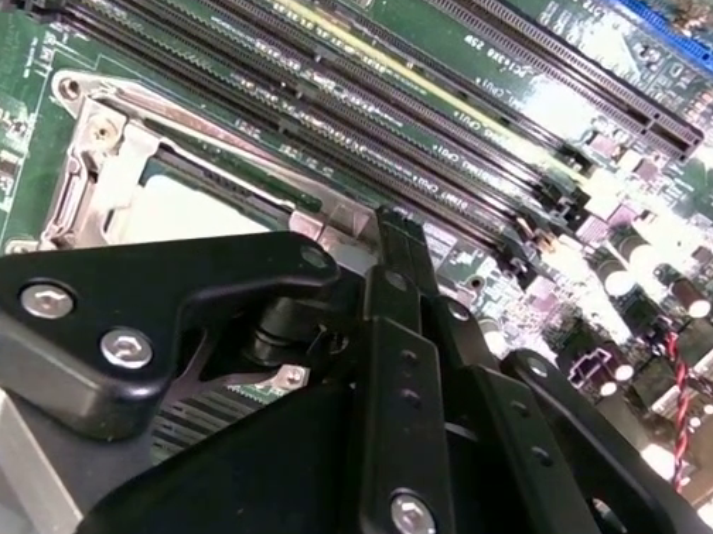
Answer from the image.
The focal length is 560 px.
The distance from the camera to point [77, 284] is 77 mm.
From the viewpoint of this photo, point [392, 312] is 109 mm away.
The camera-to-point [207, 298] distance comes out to 90 mm.
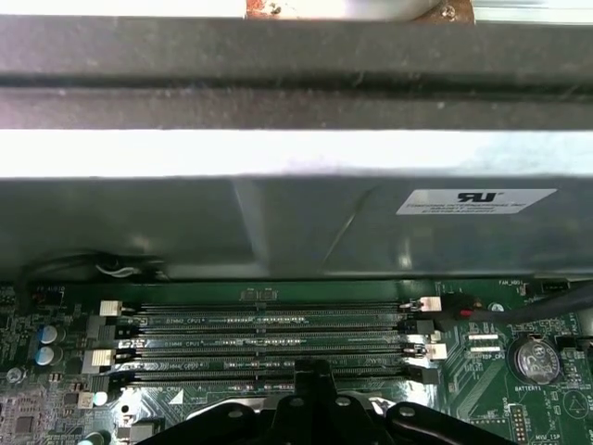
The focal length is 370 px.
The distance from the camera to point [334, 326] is 176 mm.
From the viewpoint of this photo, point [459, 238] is 114 mm away.
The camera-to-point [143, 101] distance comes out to 38 mm.
